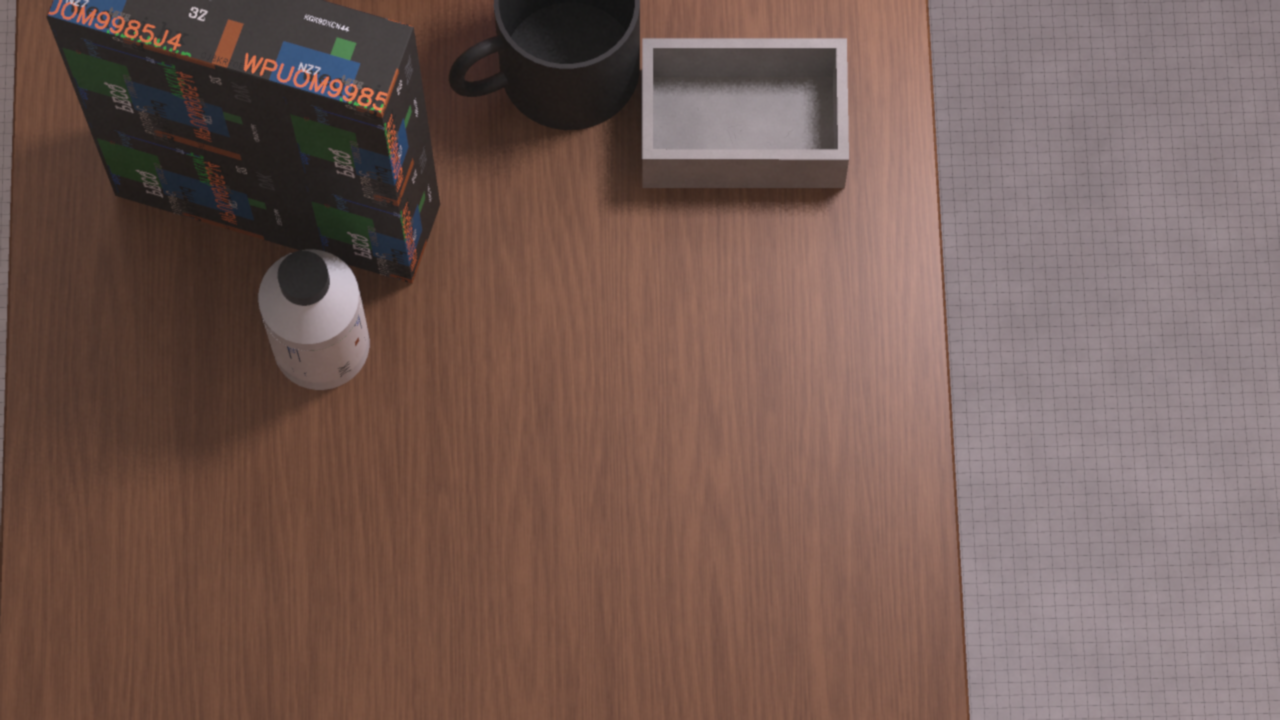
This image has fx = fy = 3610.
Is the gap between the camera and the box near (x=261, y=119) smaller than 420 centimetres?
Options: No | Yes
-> Yes
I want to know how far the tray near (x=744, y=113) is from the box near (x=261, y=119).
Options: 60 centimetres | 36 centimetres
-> 36 centimetres
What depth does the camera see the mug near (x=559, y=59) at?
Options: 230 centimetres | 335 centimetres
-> 230 centimetres
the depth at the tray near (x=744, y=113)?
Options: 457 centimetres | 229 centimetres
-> 229 centimetres
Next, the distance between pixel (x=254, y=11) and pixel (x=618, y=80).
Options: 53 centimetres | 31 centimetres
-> 31 centimetres
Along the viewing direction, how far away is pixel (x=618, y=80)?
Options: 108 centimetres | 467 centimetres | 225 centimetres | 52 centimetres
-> 225 centimetres
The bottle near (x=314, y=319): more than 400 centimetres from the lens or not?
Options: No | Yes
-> No
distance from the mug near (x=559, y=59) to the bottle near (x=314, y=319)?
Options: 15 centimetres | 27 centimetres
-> 27 centimetres
